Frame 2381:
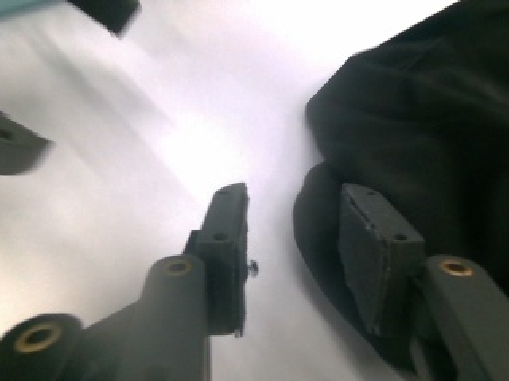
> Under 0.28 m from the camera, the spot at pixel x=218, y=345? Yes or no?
Yes
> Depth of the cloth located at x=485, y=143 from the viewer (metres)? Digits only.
0.159
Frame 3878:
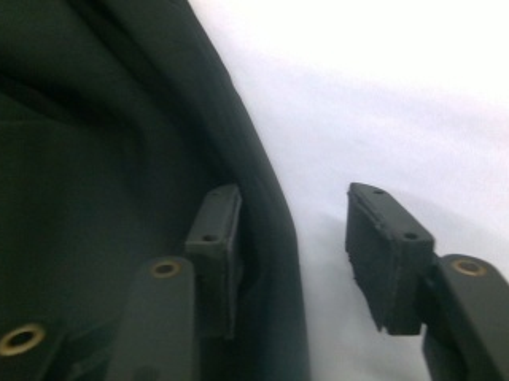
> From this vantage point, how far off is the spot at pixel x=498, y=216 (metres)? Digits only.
0.122
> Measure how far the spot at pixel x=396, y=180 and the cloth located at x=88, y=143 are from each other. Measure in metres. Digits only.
0.138
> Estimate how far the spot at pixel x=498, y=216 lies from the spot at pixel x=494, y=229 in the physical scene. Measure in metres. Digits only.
0.005
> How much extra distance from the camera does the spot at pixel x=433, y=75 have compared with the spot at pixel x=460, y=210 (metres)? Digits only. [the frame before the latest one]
0.043
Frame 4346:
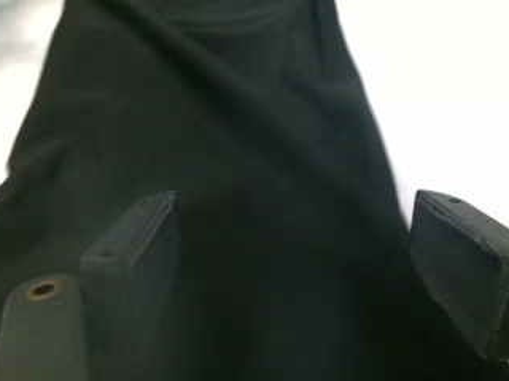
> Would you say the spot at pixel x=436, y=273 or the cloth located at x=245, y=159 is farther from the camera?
cloth located at x=245, y=159
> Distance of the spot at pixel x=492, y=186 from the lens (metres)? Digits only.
0.142
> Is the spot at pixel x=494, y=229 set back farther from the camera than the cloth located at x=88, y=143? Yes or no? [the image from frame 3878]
No
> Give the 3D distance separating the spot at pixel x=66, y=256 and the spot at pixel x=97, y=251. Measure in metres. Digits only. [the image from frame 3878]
0.013
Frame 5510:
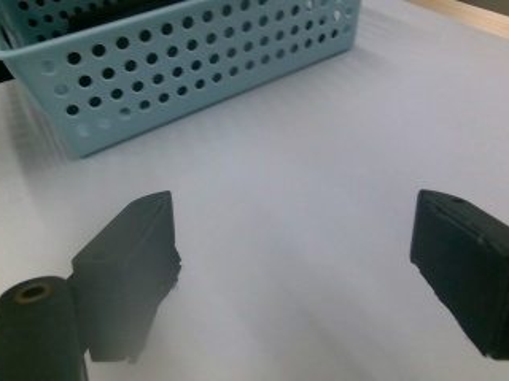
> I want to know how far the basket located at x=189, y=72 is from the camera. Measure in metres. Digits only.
0.253
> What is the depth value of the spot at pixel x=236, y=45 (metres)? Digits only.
0.257
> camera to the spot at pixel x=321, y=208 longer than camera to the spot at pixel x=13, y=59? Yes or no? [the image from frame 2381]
No
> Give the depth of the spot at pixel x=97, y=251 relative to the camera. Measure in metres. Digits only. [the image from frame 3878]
0.147
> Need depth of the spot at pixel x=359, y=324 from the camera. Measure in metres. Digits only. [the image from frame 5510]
0.158
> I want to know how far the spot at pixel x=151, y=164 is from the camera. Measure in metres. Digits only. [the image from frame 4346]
0.176
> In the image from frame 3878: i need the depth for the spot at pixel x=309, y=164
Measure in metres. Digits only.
0.143
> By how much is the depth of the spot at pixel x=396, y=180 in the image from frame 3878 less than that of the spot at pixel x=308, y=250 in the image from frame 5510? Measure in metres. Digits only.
0.054
